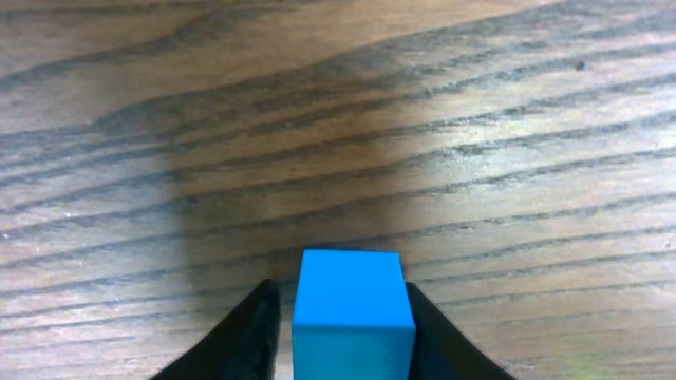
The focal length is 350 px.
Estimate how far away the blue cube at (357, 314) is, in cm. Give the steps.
Physical size ≈ 2.5 cm
Endpoints: (294, 314), (411, 314)
Size in pixels = 411 - 294 = 117 px
Distance from the camera = focal length · physical size / size in pixels = 350 · 2.5 / 117 = 7.5 cm
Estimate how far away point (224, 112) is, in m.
0.08
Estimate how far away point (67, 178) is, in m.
0.08
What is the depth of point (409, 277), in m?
0.10
